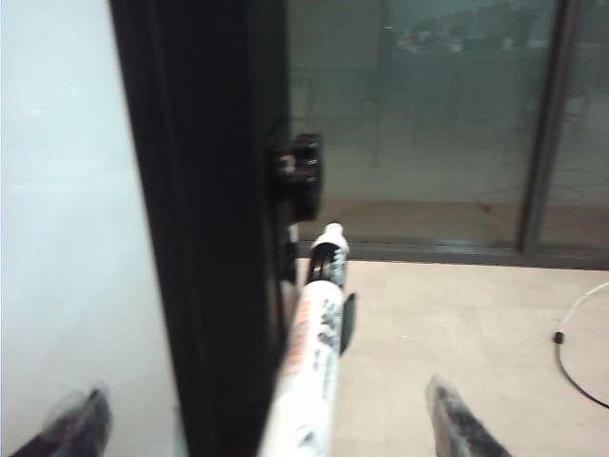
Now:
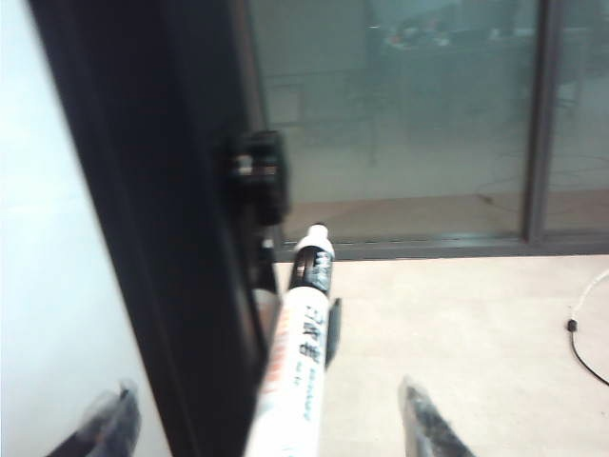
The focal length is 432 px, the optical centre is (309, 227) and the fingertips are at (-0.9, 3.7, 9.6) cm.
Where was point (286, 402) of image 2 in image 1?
[306, 384]
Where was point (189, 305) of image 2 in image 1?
[224, 290]
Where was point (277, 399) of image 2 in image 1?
[298, 381]
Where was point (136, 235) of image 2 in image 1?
[183, 222]
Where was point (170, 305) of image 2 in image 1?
[206, 289]
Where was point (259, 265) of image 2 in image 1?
[287, 258]
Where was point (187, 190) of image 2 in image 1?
[237, 185]
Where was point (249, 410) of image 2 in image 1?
[269, 391]
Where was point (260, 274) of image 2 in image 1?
[287, 266]
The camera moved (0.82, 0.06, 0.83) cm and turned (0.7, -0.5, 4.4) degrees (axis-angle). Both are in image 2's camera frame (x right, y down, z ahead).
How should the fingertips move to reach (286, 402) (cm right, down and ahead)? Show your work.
Same point in image 1: (306, 384)
Lens distortion: small
With the camera's turn undone = (306, 384) rotated by (-0.7, 0.5, -4.4) degrees = (322, 390)
Parallax in x = 322 − 286 = 36 px
Pixels from centre = 322 − 309 = 13 px
Depth = (focal length × move right − pixels from centre × move ahead) / parallax = (432 × 0.82 − 13 × 0.83) / 36 = (354.24 − 10.79) / 36 = 343.45 / 36 = 9.5 cm
Right of the camera = (x − centre x) × depth / focal length = (286 − 309) × 9.5 / 432 = -0.5 cm
Down from the camera = (y − centre y) × depth / focal length = (402 − 227) × 9.5 / 432 = 3.8 cm
Offset = (right, down, depth) − fingertips = (-0.5, 3.8, 9.5) − (-0.9, 3.7, 9.6) = (0.4, 0.1, -0.1) cm
Would closing now pinch that exact spot? yes
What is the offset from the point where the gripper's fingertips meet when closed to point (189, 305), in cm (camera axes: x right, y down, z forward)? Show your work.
Same point in image 1: (224, 290)
Lens distortion: small
With the camera's turn undone = (224, 290) rotated by (-0.7, 0.5, -4.4) degrees = (233, 301)
Parallax in x = 233 − 189 = 44 px
Pixels from centre = 233 − 309 = -76 px
Depth = (focal length × move right − pixels from centre × move ahead) / parallax = (432 × 0.82 − (-76) × 0.83) / 44 = (354.24 − (-63.08)) / 44 = 417.32 / 44 = 9.5 cm
Right of the camera = (x − centre x) × depth / focal length = (189 − 309) × 9.5 / 432 = -2.6 cm
Down from the camera = (y − centre y) × depth / focal length = (305 − 227) × 9.5 / 432 = 1.7 cm
Offset = (right, down, depth) − fingertips = (-2.6, 1.7, 9.5) − (-0.9, 3.7, 9.6) = (-1.7, -2.0, -0.1) cm
Would closing now pinch that exact spot? maybe
